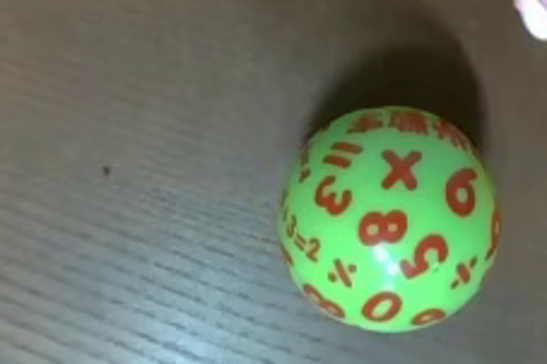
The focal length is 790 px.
Query: To move the green ball at (389, 203) to the centre of the picture, should it be slid right or left?
Result: left
Query: To put the green ball at (389, 203) dead centre, is aiming the camera a bit more to the left the correct fix?
Result: no
